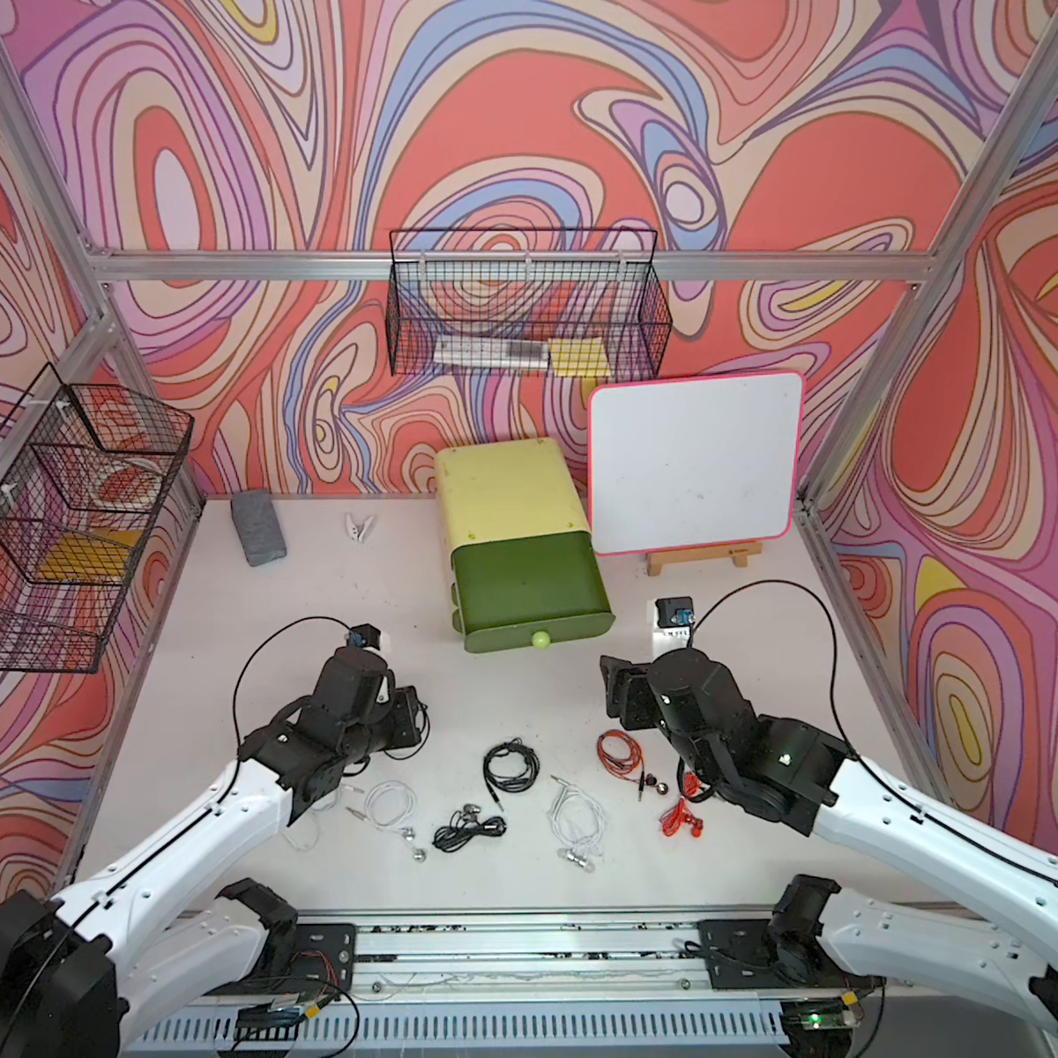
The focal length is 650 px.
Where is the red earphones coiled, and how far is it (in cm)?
(619, 753), 91.0 cm
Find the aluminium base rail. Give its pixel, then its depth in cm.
(454, 983), 74.0 cm
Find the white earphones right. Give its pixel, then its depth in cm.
(579, 820), 85.4 cm
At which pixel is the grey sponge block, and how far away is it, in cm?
(257, 517), 116.1 cm
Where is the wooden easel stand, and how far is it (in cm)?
(740, 554), 109.0 cm
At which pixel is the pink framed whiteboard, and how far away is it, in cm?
(674, 462), 102.2 cm
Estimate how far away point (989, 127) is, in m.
0.788
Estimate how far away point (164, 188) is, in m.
0.844
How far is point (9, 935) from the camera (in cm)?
41.1
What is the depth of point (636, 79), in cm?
77.3
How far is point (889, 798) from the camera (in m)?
0.496
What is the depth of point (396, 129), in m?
0.806
